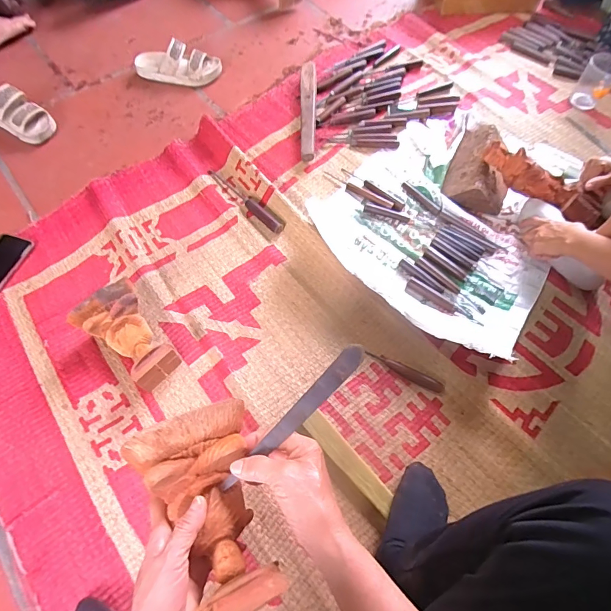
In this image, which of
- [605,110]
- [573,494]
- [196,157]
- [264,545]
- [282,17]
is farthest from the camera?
[282,17]

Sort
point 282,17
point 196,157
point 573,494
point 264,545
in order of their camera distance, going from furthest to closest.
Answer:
point 282,17, point 196,157, point 264,545, point 573,494

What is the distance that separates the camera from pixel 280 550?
1.927 ft

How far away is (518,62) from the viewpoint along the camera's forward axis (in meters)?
1.066

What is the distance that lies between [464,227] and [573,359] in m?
0.329

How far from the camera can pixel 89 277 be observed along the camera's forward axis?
2.530 ft

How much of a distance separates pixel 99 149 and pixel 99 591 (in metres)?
0.874

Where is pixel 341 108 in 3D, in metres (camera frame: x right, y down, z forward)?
(0.091, -0.501, 0.987)

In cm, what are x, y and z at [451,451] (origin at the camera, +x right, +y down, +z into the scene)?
(24.6, 24.6, 65.3)

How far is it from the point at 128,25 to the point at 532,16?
1172mm

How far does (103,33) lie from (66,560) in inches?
49.97

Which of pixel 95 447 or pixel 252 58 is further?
pixel 252 58

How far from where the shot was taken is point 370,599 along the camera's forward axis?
0.313m

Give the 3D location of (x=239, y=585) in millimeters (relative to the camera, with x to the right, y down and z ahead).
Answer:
(-54, 230, 319)

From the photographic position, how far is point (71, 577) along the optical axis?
0.561 meters

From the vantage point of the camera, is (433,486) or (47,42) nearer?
(433,486)

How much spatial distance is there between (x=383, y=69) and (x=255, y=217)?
1.898ft

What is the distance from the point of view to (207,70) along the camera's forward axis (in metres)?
1.009

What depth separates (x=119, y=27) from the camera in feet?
3.628

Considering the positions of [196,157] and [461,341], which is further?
[196,157]

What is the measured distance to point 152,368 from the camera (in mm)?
635

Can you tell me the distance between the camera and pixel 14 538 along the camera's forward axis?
57.0 centimetres

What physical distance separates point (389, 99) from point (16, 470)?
3.652ft
